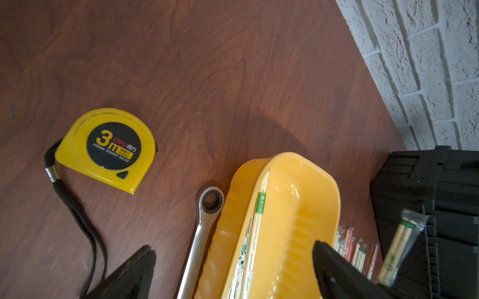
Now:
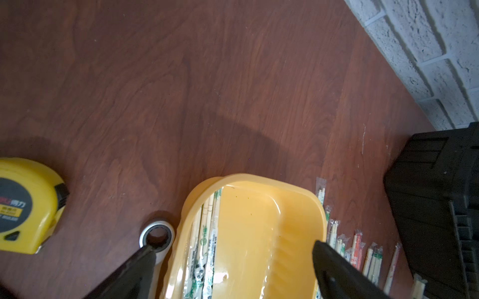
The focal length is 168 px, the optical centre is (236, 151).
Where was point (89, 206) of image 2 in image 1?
[163, 166]
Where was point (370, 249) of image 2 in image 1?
[358, 244]
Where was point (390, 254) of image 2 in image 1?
[371, 252]
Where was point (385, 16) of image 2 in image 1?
[379, 53]
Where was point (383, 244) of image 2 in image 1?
[367, 241]
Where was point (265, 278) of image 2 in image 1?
[282, 254]
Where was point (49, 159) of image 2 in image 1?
[140, 120]
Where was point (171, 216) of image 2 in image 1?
[220, 186]
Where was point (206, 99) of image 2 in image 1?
[254, 93]
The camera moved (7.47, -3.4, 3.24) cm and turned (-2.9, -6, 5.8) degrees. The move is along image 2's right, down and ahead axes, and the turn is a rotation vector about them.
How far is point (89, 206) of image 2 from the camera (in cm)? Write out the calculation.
Same point in image 1: (163, 166)
Lens distortion: small
Without the rotation = (163, 166) rotated by (2.9, 6, -5.8) degrees = (185, 163)
Parallax in x = 185 - 89 = 96 px
Pixels from centre = 185 - 236 = -51 px
Depth = (focal length * move right - pixels from centre * move ahead) / parallax = (168 * 7.47 - (-51) * 3.24) / 96 = (1254.96 - (-165.24)) / 96 = 1420.2 / 96 = 14.8 cm
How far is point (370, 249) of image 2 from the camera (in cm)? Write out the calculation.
Same point in image 1: (358, 244)
Lens distortion: small, but non-square pixels can throw off triangulation
Estimated depth ~ 35.1 cm
